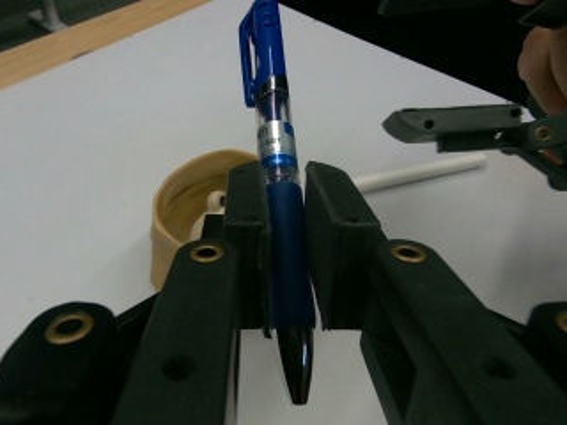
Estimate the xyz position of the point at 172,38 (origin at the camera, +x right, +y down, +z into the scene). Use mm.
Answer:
(-129, -203, 439)

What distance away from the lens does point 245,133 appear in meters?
0.350

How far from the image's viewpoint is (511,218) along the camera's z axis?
32.2 cm

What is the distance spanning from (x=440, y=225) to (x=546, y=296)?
0.083m

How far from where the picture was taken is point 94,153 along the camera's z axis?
0.313m

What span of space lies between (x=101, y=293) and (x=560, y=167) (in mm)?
244

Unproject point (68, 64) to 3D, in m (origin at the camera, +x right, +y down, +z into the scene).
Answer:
(-0.225, -0.155, 0.386)

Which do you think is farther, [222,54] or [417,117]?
[222,54]

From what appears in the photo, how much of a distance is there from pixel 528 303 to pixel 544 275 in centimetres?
3.2

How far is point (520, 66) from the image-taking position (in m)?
0.199

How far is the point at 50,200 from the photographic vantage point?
0.278 metres

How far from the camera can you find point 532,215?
326 millimetres

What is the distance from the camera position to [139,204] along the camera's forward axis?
0.938 ft

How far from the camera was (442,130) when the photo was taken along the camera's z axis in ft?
0.433

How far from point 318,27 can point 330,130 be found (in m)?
0.198

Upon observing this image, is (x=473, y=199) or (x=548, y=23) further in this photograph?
(x=473, y=199)
